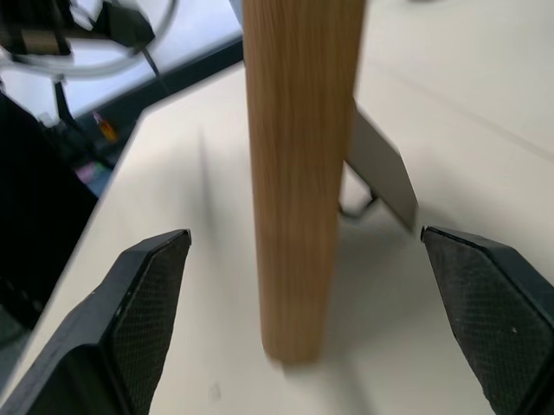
- Give me the range from the camera to pixel column 142, row 297. Use cm.
= 6.8
- What's the distance to pixel column 503, row 300 from the camera position in cm?
= 6.6
- What's the distance between pixel column 28, row 376 and pixel column 139, row 349 in cm?
= 1.8
- Pixel column 472, row 333 to pixel column 463, row 296, how far in cm?
= 0.8
- Compute the depth of pixel column 520, row 379 in camera coordinates. Use cm.
= 6.3
- depth from camera for pixel column 139, row 349
Use cm.
= 6.6
- depth from camera for pixel column 463, row 296
Use cm.
= 8.0
- Out of pixel column 472, row 333 and pixel column 28, row 376, which one is the farther away?
= pixel column 472, row 333
